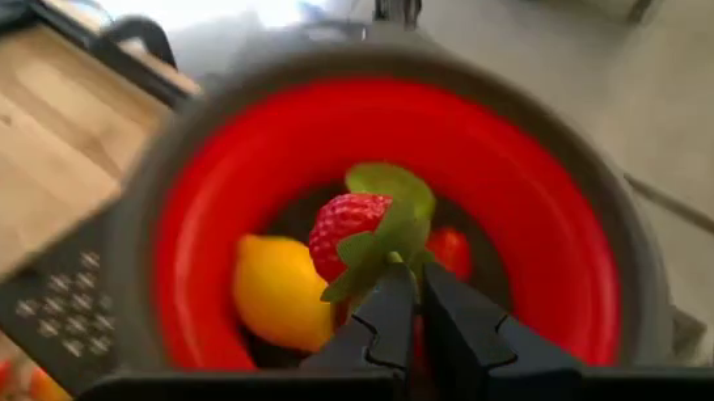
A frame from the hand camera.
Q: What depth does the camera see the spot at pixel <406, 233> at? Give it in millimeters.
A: 113 millimetres
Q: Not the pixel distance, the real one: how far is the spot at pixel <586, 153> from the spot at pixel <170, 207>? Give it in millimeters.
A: 176 millimetres
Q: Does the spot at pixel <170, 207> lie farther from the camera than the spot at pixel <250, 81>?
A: no
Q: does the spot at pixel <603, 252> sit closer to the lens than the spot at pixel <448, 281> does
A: no
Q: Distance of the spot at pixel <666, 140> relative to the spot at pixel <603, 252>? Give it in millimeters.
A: 2035 millimetres
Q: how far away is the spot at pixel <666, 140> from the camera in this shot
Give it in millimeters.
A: 1755 millimetres
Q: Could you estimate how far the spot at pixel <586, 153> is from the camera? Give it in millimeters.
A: 184 millimetres
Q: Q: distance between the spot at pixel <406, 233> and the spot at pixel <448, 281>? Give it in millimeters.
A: 25 millimetres
